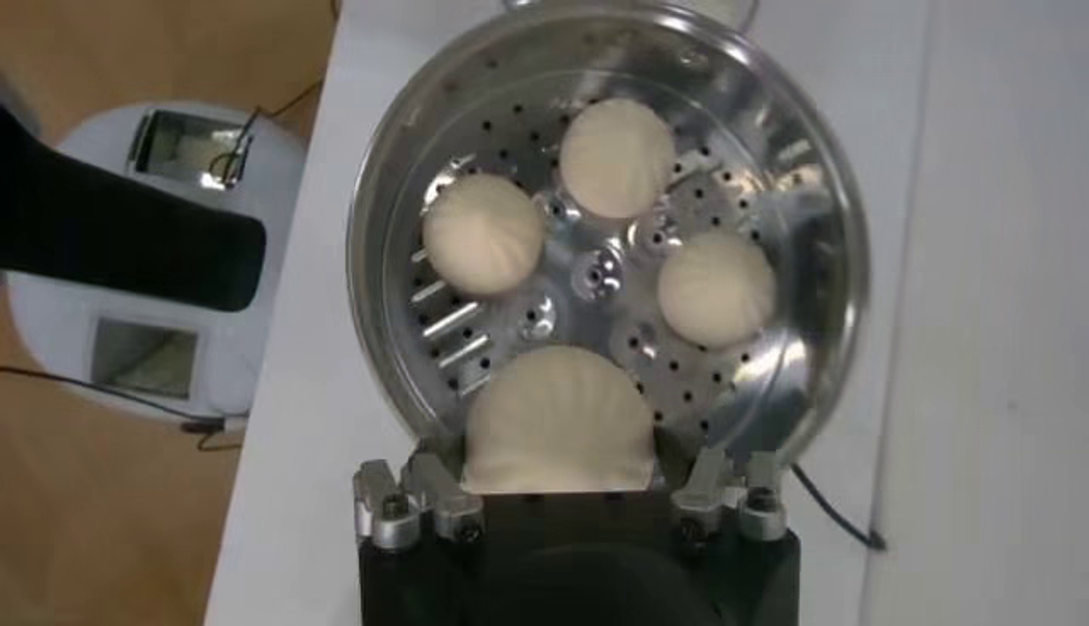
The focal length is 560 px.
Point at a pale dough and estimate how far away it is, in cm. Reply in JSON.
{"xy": [618, 150], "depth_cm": 35.1}
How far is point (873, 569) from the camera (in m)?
0.537
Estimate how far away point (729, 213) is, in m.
0.396
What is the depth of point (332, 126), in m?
0.532
